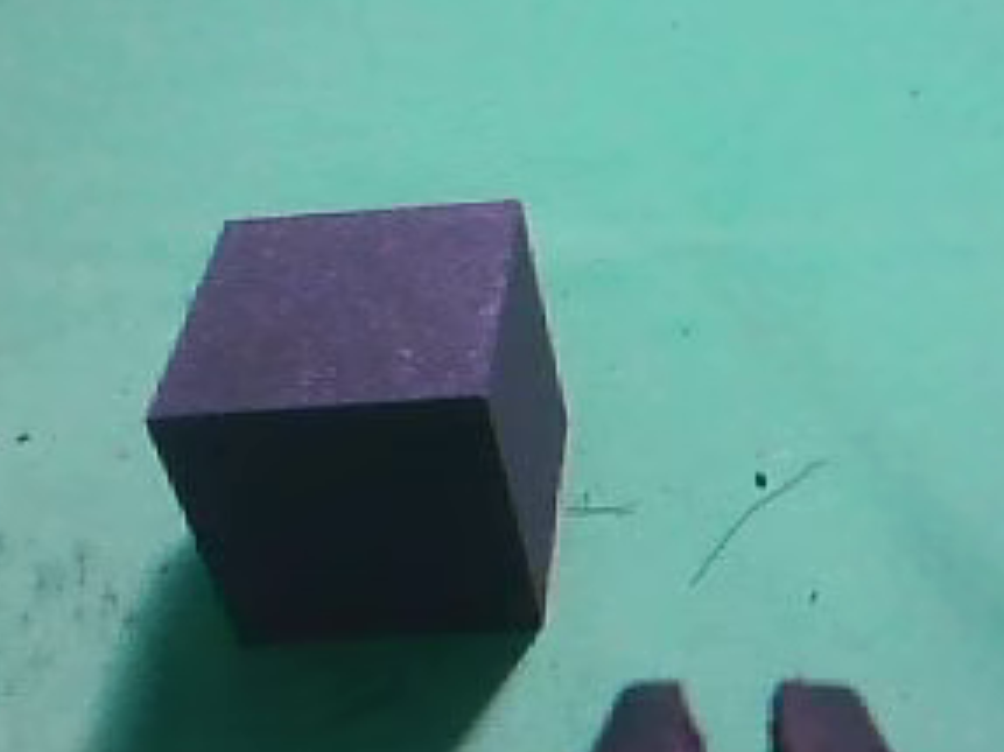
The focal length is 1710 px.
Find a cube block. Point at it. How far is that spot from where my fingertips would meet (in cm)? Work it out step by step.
Where the fingertips would meet: pixel (719, 667), depth: about 12.1 cm
Cube block: pixel (362, 421), depth: about 27.7 cm
Forward = object depth - fingertip depth = 27.7 - 12.1 = 15.6 cm
Right of the fingertips: about -5.9 cm
Down from the fingertips: about -0.7 cm
Total distance = sqrt(forward^2 + right^2 + down^2) = sqrt(15.6^2 + (-5.9)^2 + (-0.7)^2) = 16.7 cm
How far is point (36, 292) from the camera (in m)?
0.406
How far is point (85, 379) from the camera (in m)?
0.379
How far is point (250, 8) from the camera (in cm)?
51.3
